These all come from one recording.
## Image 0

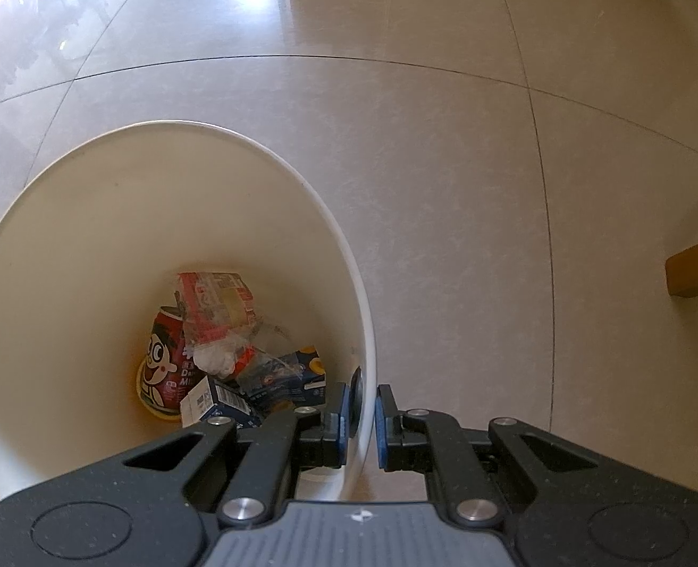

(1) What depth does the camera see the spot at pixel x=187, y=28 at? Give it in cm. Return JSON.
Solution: {"answer_cm": 42.5}
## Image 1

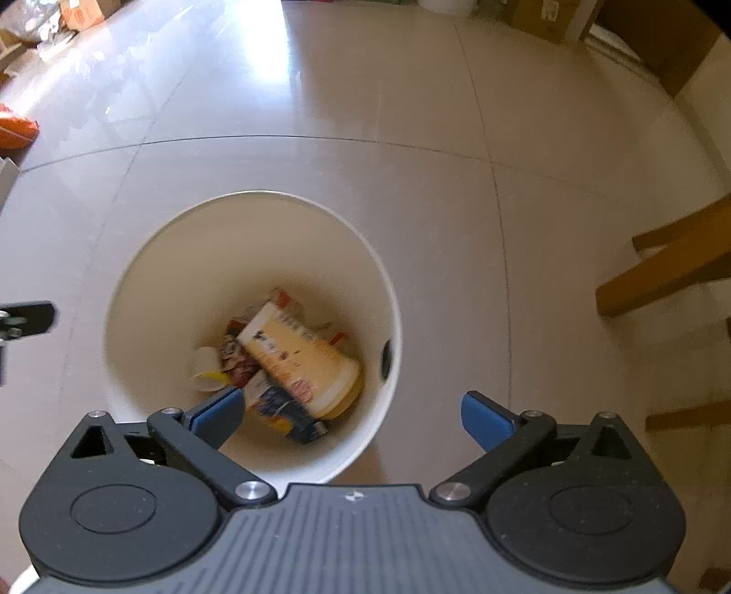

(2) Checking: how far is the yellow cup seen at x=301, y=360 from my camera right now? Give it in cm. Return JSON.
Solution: {"answer_cm": 31.4}
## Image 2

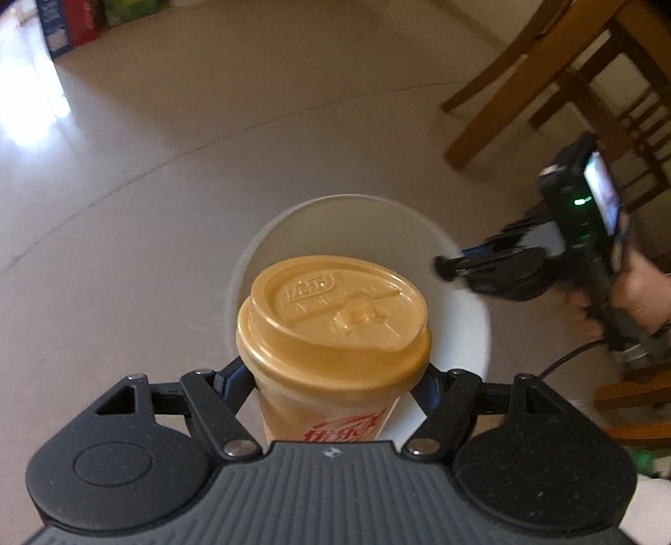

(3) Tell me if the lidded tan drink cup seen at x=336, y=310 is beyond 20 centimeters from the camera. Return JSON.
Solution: {"answer": false}
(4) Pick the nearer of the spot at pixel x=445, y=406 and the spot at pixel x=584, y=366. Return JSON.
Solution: {"answer": "spot at pixel x=445, y=406"}
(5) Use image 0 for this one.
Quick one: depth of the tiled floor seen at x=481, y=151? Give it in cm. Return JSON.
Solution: {"answer_cm": 39.1}
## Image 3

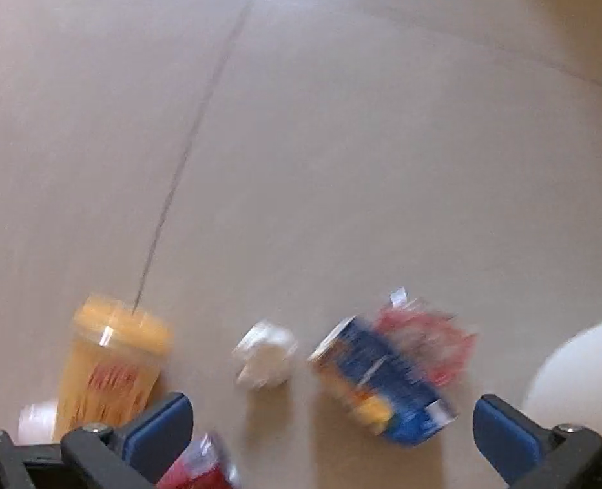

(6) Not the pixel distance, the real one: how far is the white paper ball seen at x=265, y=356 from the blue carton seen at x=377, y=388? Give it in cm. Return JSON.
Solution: {"answer_cm": 8.9}
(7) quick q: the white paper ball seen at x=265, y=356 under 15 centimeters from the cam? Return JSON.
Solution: {"answer": false}
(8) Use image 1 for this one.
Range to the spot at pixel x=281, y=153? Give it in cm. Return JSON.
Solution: {"answer_cm": 47.4}
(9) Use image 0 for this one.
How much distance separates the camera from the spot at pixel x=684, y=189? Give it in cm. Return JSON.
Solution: {"answer_cm": 39.1}
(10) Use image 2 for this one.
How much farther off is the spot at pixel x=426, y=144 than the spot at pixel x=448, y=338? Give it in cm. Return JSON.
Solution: {"answer_cm": 38.0}
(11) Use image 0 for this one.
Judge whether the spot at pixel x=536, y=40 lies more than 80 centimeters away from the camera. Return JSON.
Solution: {"answer": false}
